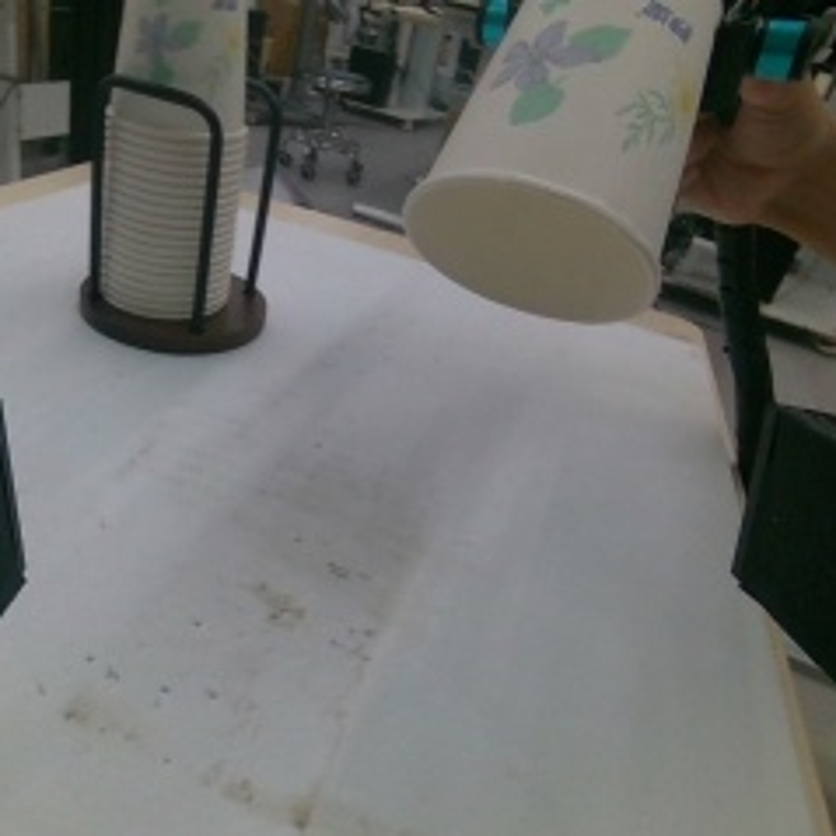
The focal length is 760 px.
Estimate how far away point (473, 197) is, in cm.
18.4
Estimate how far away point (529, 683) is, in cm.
25.3
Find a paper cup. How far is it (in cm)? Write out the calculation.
Location: (540, 201)
Edge pixels: (460, 120), (678, 168)
Apparent size = sqrt((678 - 460)^2 + (168 - 120)^2) = 223 px
True size ≈ 5.4 cm
Distance = focal length * true size / apparent size = 760 * 5.4 / 223 = 18.4 cm
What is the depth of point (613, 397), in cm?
46.2
